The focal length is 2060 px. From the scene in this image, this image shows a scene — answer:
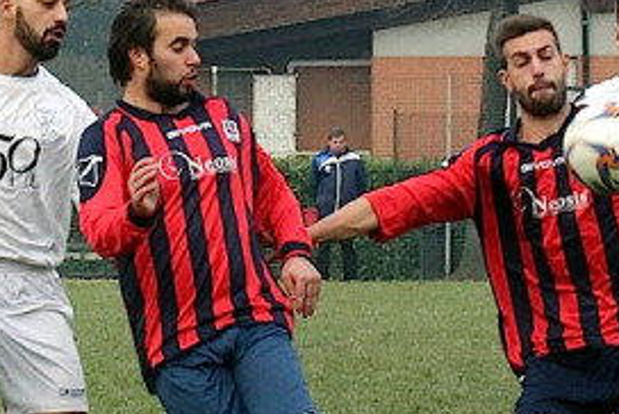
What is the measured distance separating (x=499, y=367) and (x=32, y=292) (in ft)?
26.3

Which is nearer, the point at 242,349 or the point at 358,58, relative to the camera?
the point at 242,349

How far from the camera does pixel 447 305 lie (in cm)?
2097

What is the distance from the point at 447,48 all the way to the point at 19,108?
28.8m

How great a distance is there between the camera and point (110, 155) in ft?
20.5

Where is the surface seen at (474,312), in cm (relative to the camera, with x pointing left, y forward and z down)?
(-159, 1988, 102)

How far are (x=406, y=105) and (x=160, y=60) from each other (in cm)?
2845

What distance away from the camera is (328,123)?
120ft

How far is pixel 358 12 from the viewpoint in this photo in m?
35.2

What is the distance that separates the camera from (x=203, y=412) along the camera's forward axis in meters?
6.09

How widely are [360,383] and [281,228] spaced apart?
7.40 metres

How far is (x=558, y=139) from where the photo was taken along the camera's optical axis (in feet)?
20.5

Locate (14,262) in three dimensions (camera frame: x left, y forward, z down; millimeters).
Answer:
(989, 6995, 188)

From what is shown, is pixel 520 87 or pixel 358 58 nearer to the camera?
pixel 520 87

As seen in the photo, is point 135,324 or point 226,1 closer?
point 135,324

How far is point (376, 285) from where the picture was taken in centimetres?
2479

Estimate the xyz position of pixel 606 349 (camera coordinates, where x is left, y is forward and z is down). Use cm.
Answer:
(-90, 621, 43)

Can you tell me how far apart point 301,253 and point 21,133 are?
1.24m

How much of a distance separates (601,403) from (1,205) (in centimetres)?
216

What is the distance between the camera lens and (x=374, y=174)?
97.8 ft

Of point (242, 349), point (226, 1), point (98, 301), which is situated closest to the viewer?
point (242, 349)

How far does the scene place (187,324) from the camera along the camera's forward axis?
20.3 feet

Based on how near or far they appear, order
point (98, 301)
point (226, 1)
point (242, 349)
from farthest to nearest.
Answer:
point (226, 1)
point (98, 301)
point (242, 349)
